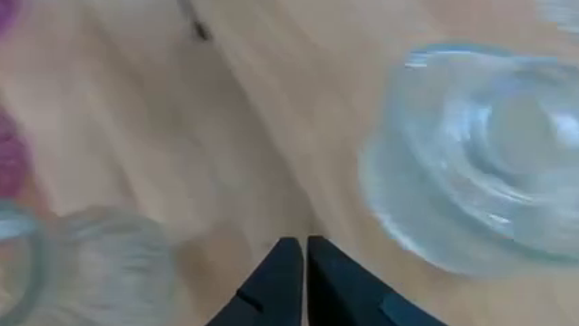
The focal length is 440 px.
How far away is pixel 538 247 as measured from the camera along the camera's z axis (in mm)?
169

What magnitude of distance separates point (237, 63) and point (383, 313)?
0.496 ft

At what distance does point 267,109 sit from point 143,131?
85mm

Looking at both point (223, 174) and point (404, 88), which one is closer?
point (404, 88)

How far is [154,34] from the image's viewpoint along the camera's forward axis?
0.835 ft

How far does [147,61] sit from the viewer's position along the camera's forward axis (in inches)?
9.83

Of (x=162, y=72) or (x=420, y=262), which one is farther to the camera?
(x=162, y=72)

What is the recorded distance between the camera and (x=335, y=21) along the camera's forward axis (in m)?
0.200

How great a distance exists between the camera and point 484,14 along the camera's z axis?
19.6 cm

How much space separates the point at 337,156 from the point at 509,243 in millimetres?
72

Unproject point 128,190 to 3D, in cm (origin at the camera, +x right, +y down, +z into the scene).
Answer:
(-8.6, 1.5, 22.9)

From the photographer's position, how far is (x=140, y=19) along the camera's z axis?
10.14 inches

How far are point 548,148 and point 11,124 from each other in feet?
0.873

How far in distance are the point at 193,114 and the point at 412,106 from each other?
115 mm

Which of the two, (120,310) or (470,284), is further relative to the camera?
(120,310)

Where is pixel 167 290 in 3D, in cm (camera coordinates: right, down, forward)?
(-6.1, 6.3, 21.4)

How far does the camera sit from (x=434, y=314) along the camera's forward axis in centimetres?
16.4

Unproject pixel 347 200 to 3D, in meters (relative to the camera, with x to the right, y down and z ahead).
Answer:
(0.023, 0.015, 0.178)

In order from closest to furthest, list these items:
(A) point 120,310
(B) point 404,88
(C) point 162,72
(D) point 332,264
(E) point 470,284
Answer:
(D) point 332,264 < (E) point 470,284 < (B) point 404,88 < (A) point 120,310 < (C) point 162,72

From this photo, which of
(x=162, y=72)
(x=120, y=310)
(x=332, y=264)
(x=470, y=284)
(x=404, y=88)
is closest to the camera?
(x=332, y=264)

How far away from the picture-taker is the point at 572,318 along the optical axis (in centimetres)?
16.2

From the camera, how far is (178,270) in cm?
21.6

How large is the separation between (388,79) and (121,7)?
16.8 cm
